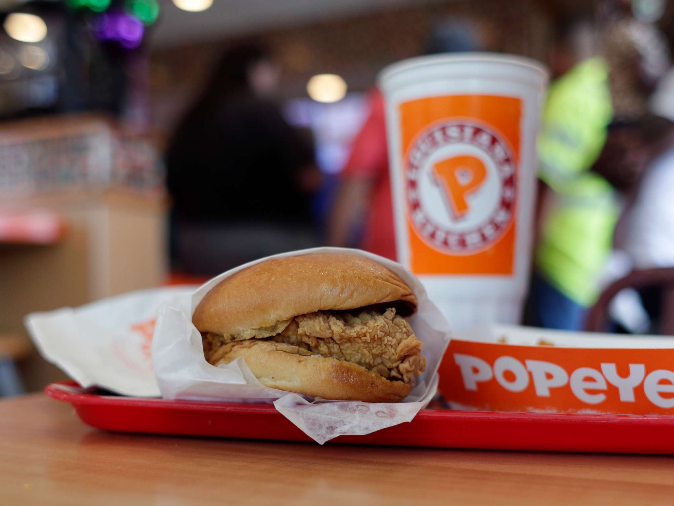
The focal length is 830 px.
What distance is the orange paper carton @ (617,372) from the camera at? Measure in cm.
about 40 cm
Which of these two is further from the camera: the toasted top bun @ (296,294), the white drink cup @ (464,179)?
the white drink cup
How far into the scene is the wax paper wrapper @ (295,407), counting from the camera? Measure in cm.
about 38 cm
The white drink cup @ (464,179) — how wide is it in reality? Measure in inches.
about 4 in
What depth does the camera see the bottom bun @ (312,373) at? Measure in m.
about 0.39 m
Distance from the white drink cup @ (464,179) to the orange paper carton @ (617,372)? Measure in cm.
about 17 cm
